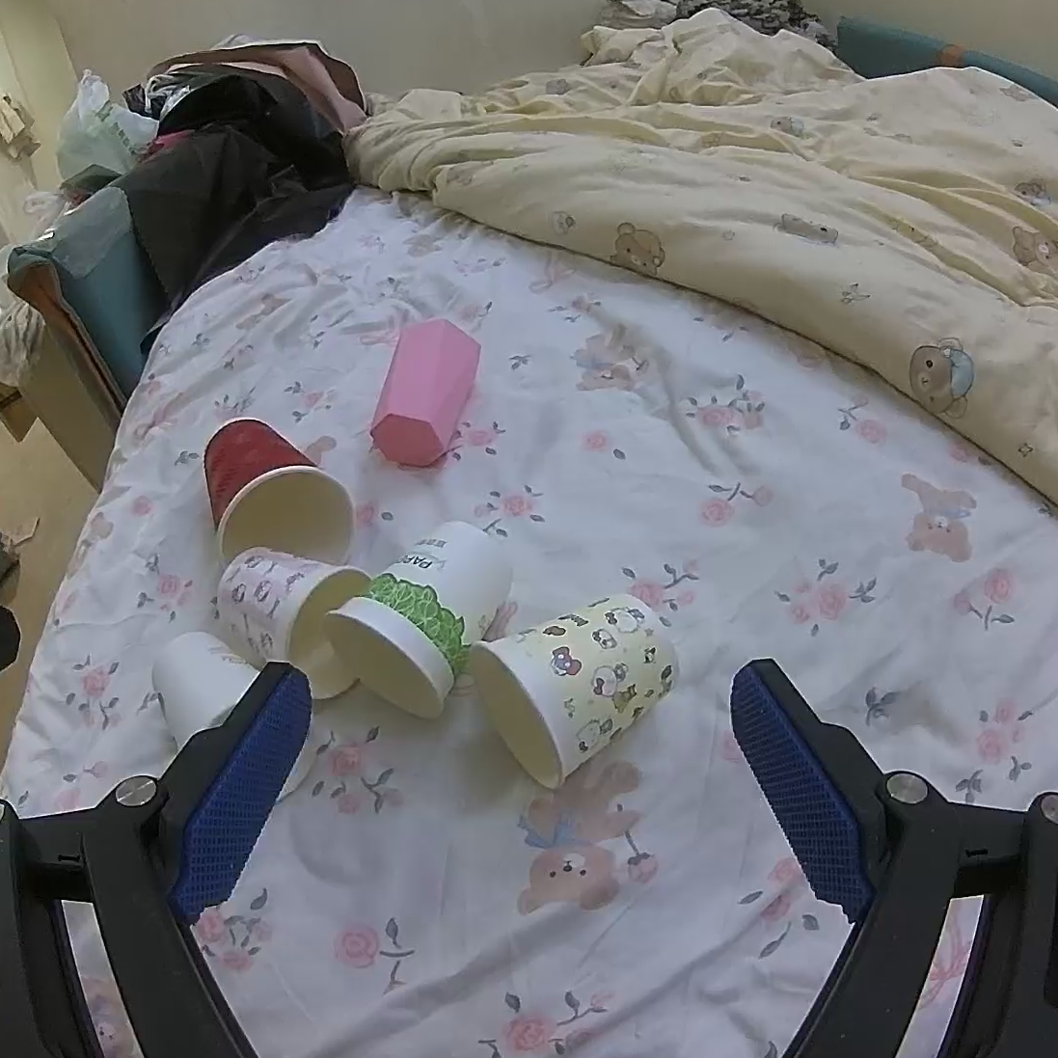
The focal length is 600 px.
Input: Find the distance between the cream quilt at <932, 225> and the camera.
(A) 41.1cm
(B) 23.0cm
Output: (A)
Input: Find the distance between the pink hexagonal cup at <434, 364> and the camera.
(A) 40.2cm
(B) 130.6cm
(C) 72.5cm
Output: (A)
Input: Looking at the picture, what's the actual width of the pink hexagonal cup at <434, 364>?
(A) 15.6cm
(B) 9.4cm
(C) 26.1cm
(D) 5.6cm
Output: (D)
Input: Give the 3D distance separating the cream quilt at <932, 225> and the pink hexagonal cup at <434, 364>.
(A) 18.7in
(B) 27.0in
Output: (A)
